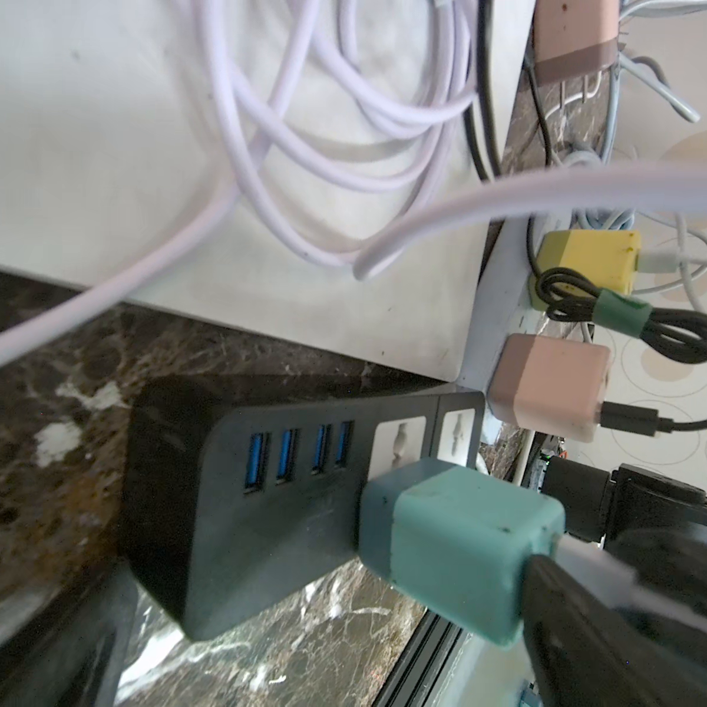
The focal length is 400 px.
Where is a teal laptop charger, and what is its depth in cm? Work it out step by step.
Position in the image: (458, 551)
Edge pixels: (361, 499), (522, 570)
Size in pixels = √((522 - 361)² + (570 - 499)²) = 176 px
Actual size ≈ 4.4 cm
Depth = focal length × actual size / size in pixels = 400 × 4.4 / 176 = 10.0 cm
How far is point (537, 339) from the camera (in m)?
0.207
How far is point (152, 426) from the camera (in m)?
0.087
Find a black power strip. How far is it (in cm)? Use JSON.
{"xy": [250, 521], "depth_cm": 8.9}
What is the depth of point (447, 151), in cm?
14.8
